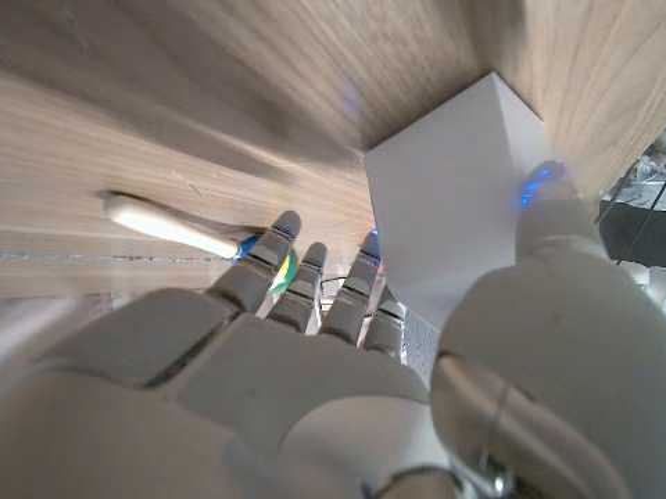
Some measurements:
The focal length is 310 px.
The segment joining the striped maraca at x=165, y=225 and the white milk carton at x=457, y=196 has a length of seven inches.
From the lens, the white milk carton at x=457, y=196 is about five inches away.
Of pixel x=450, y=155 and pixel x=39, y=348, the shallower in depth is pixel x=450, y=155.
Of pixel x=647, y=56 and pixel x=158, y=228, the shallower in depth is pixel x=647, y=56.
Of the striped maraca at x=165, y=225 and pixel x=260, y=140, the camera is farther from the striped maraca at x=165, y=225.
